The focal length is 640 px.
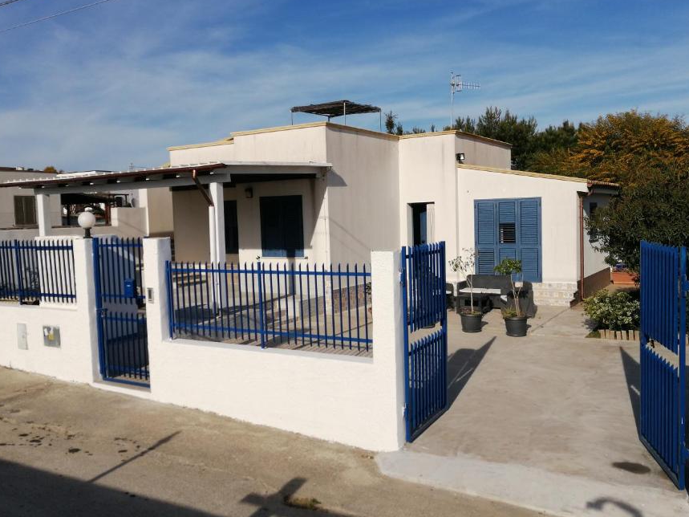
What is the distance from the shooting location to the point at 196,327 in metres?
7.94

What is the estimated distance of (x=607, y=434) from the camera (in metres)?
6.63

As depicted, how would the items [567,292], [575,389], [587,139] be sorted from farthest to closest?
[587,139], [567,292], [575,389]

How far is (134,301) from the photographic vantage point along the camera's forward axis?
30.4ft

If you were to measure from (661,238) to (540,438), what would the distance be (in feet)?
16.9

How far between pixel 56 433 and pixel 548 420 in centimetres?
554

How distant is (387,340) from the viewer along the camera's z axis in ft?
20.5

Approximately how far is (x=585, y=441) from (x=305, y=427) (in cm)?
290

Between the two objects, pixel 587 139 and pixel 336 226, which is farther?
pixel 587 139

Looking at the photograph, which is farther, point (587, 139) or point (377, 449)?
point (587, 139)

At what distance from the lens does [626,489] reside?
5324mm

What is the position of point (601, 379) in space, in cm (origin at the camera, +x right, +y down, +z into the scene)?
(350, 165, 873)

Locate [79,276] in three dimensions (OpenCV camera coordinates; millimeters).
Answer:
(-3753, 254, 8984)

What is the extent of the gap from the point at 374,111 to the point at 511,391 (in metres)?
13.0

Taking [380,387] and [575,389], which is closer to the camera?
[380,387]

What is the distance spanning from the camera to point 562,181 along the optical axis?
48.2ft

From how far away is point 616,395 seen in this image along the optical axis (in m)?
8.00

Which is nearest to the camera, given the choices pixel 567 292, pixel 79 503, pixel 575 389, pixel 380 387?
pixel 79 503

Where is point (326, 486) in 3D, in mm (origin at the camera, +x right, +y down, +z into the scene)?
(-165, 2030, 5670)

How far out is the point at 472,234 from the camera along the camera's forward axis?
631 inches

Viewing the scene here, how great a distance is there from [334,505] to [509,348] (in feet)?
20.2

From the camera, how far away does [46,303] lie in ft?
32.3

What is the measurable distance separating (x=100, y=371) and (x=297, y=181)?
22.8 feet
